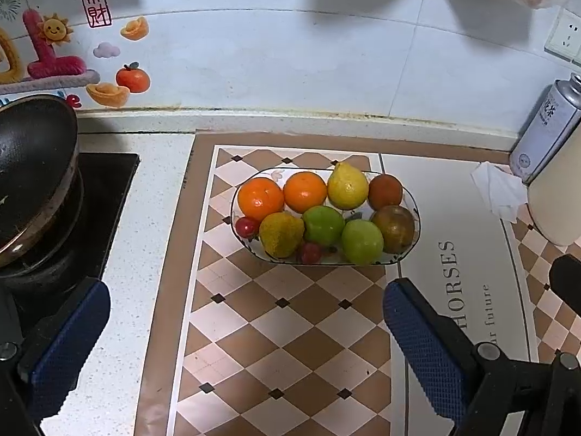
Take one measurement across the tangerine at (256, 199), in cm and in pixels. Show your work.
True size ≈ 5.9 cm
Endpoints: (239, 208), (279, 188)
Size in pixels = √((279 - 239)² + (208 - 188)²) = 45 px
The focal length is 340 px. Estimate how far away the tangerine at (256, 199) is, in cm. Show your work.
Distance = focal length × true size / size in pixels = 340 × 5.9 / 45 = 44.6 cm
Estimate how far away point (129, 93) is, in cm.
54.7
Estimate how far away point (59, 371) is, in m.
0.070
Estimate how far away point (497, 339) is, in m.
0.338
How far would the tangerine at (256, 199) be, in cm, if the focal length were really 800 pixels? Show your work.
Distance = focal length × true size / size in pixels = 800 × 5.9 / 45 = 104.9 cm
